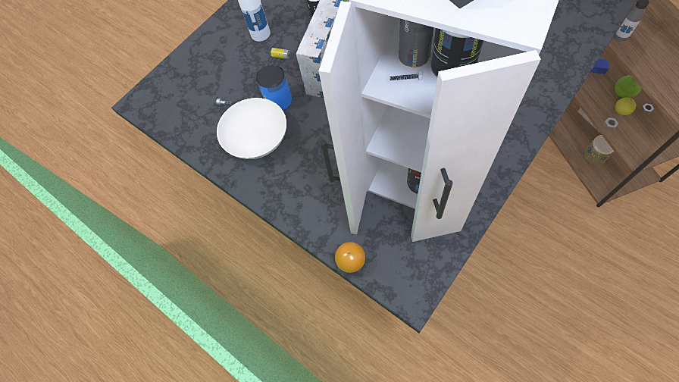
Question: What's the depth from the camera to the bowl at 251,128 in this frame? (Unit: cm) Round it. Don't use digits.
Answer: one hundred nineteen centimetres

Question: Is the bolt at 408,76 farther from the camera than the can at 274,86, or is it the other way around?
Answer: the can

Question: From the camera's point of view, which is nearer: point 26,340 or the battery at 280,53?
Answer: the battery at 280,53

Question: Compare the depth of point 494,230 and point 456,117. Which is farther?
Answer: point 494,230

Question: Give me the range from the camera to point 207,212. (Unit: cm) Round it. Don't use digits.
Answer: one hundred eighty-eight centimetres

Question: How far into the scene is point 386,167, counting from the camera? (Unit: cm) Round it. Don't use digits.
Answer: one hundred ten centimetres

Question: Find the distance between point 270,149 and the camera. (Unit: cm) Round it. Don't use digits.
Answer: one hundred ten centimetres

